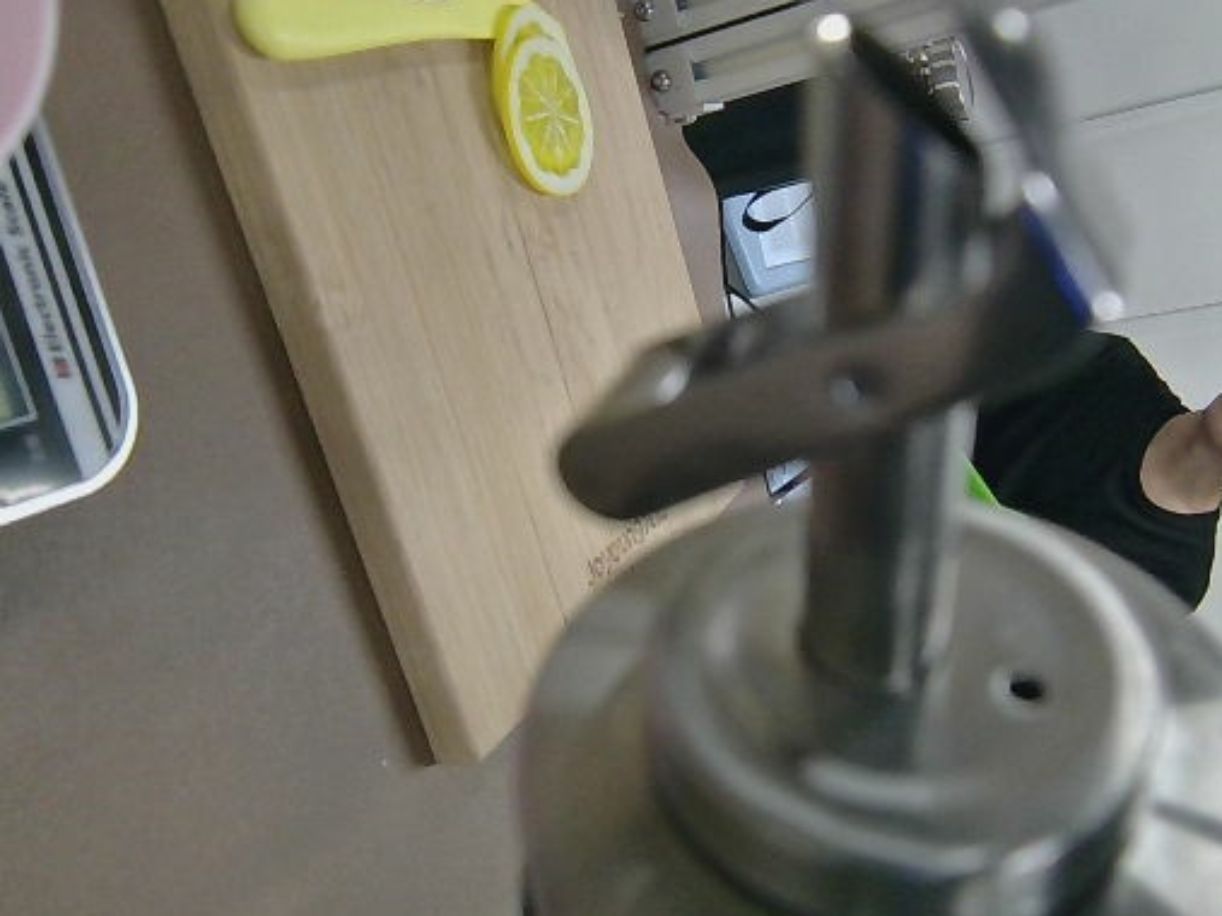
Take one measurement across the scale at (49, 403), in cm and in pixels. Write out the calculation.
Actual size: about 7.8 cm
Edge pixels: (49, 141), (49, 507)
Size in pixels = 507 - 141 = 366 px
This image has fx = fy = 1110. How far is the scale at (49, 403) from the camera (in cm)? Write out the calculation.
Distance = focal length * actual size / size in pixels = 1110 * 7.8 / 366 = 23.7 cm
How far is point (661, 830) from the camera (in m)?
0.13
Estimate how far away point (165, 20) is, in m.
0.29
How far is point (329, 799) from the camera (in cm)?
30.6
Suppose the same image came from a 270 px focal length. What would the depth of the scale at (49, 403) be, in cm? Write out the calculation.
Distance = focal length * actual size / size in pixels = 270 * 7.8 / 366 = 5.8 cm
